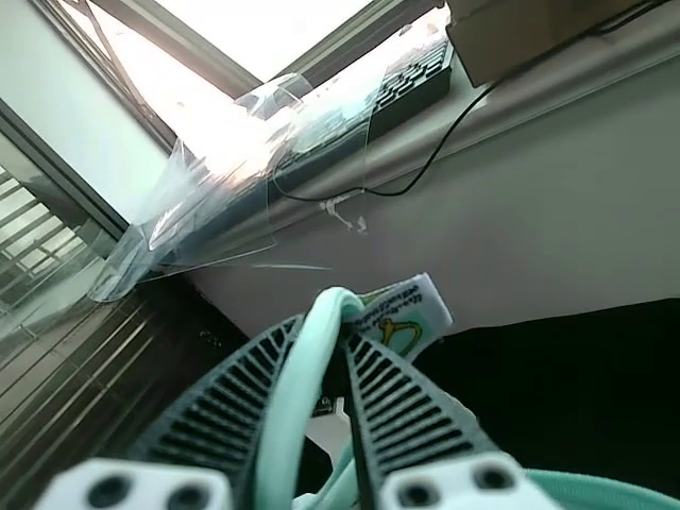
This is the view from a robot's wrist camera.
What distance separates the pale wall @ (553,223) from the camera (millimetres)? 438
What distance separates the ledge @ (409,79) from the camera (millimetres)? 432
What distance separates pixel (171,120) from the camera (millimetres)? 752
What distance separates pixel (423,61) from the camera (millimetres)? 455
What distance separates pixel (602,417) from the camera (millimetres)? 419
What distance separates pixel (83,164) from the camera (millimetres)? 665
